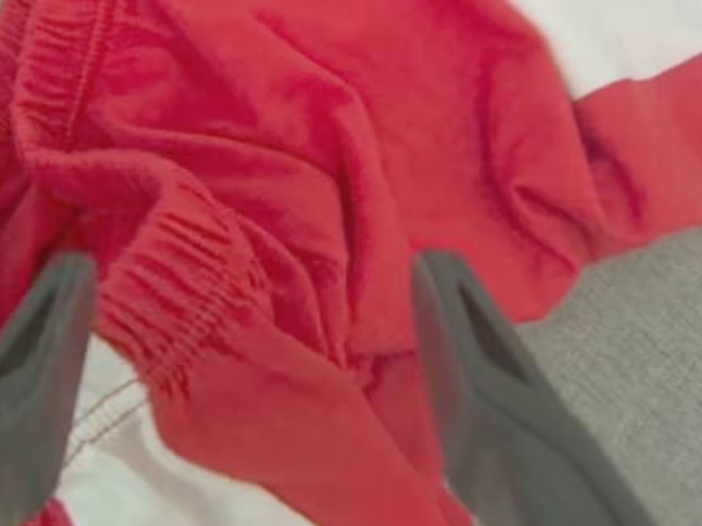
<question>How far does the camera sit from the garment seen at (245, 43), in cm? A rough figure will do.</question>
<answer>16 cm</answer>
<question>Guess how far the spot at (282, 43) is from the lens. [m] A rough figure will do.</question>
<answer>0.17 m</answer>
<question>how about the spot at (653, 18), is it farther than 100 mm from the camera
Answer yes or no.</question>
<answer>yes</answer>
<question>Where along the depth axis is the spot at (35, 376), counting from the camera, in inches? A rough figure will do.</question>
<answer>3 in</answer>
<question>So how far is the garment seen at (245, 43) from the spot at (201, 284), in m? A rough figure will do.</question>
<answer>0.06 m</answer>
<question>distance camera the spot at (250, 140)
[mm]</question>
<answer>160 mm</answer>
